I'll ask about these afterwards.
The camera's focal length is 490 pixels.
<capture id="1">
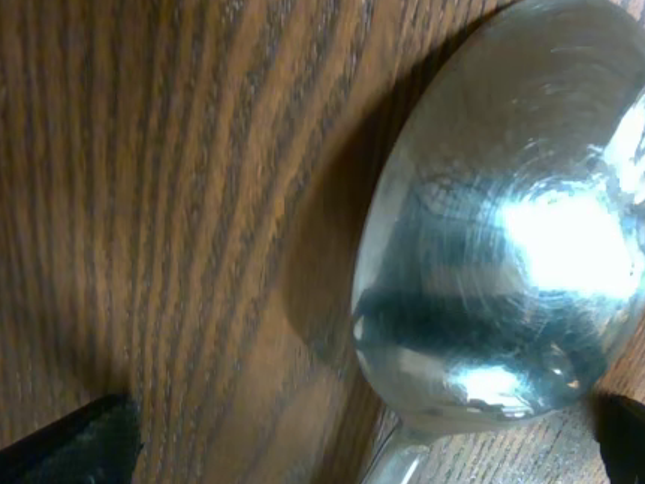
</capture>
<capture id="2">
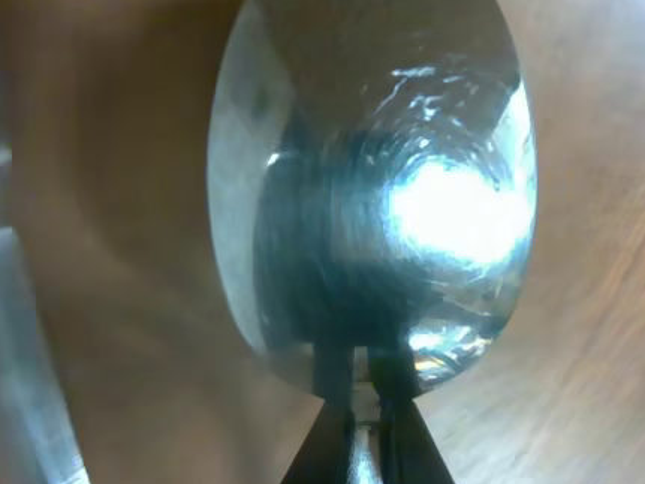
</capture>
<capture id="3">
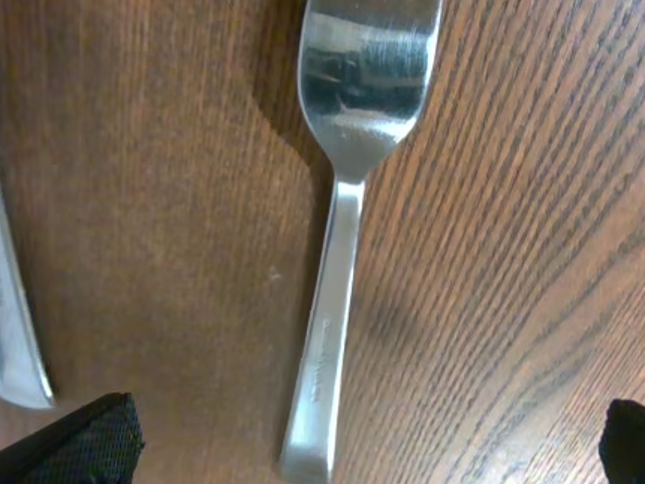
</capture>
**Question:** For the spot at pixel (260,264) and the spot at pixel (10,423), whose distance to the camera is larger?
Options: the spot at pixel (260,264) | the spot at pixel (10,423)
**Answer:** the spot at pixel (10,423)

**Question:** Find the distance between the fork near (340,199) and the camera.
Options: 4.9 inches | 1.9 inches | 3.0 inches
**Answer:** 4.9 inches

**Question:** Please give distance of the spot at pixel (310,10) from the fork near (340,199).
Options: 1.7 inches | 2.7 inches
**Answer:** 1.7 inches

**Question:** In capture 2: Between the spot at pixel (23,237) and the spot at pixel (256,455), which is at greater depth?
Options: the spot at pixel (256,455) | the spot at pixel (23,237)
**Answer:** the spot at pixel (256,455)

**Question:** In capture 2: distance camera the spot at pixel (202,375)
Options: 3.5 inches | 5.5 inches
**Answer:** 5.5 inches

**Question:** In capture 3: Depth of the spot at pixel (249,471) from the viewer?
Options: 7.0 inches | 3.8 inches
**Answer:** 7.0 inches

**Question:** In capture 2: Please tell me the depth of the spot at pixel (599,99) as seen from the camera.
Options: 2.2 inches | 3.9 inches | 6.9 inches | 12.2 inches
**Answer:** 3.9 inches

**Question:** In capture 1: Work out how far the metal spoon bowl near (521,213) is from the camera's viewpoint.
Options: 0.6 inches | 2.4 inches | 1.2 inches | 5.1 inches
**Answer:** 2.4 inches

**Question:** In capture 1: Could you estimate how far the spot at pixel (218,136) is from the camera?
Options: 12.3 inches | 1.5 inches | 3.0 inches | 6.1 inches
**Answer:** 3.0 inches

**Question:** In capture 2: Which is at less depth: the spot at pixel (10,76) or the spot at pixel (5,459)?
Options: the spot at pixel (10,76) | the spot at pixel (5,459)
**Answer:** the spot at pixel (10,76)

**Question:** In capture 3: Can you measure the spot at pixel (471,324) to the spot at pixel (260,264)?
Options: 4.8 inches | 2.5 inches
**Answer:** 2.5 inches

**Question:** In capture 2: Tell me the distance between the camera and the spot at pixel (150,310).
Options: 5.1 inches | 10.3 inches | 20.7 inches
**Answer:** 5.1 inches

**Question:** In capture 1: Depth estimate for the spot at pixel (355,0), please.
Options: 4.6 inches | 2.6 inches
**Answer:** 2.6 inches

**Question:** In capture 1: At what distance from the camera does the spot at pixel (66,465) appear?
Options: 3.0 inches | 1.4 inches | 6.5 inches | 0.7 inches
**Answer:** 3.0 inches

